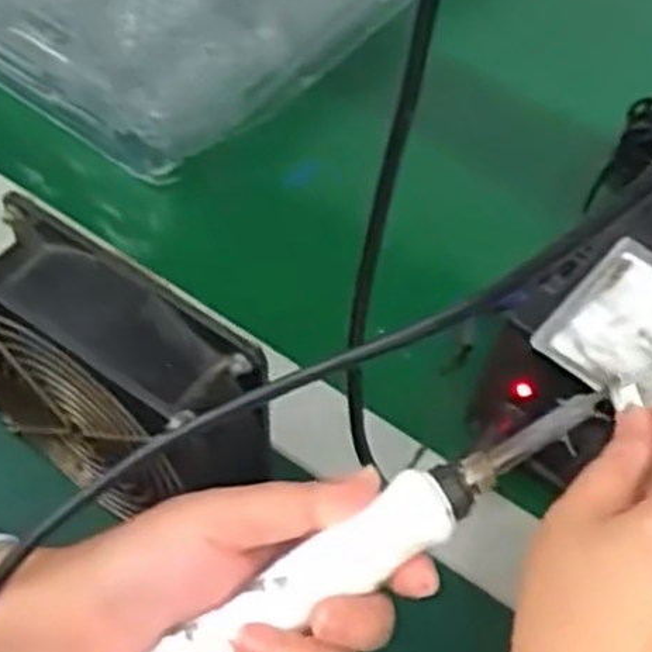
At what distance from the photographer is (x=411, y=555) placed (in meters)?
0.330

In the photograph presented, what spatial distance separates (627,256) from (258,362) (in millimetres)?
158

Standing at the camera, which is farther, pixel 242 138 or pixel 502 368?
pixel 242 138

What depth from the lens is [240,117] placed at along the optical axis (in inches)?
22.84

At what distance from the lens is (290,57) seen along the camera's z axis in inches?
22.91

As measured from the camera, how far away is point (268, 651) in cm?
30.6

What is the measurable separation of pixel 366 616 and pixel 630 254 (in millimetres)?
182

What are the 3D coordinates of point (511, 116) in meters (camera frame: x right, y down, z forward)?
(0.113, -0.128, 0.622)

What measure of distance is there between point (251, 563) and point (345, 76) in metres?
0.388

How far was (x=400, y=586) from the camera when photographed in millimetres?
331

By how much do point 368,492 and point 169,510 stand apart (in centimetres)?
6.4

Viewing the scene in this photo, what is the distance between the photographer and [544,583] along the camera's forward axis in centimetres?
29.4

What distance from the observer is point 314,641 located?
1.031 feet

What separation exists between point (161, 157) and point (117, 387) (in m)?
0.242

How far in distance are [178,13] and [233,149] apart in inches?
3.18

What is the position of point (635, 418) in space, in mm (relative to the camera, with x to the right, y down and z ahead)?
(103, 31, 338)

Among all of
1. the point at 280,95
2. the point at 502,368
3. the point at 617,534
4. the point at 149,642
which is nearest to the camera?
the point at 617,534

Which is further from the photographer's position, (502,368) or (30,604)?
(502,368)

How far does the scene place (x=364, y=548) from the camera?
326 millimetres

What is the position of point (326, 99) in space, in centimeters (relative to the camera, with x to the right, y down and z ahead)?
(0.0, -14.0, 63.6)

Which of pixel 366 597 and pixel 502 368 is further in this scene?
pixel 502 368

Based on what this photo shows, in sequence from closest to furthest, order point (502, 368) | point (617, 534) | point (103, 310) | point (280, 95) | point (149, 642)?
point (617, 534), point (149, 642), point (103, 310), point (502, 368), point (280, 95)

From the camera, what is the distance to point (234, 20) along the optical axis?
1.919 feet
